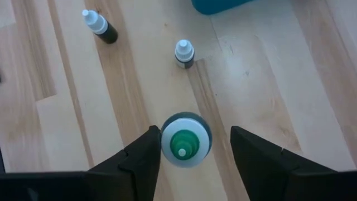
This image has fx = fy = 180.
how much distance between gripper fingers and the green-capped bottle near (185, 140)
0.014 m
